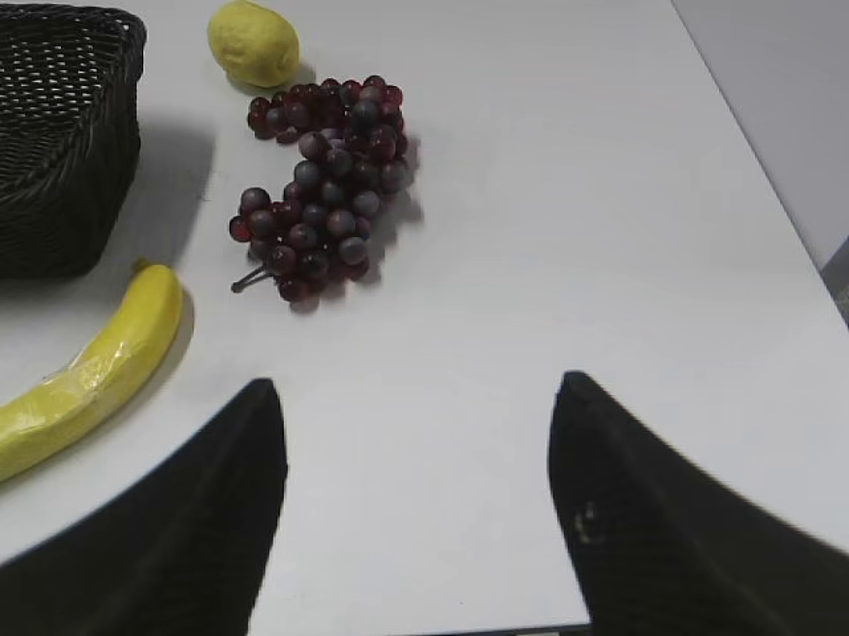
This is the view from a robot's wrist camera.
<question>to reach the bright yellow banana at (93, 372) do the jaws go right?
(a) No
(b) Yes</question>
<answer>a</answer>
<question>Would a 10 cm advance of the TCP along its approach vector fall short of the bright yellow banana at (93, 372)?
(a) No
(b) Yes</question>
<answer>b</answer>
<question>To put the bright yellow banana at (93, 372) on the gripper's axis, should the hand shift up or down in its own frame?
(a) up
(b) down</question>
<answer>b</answer>
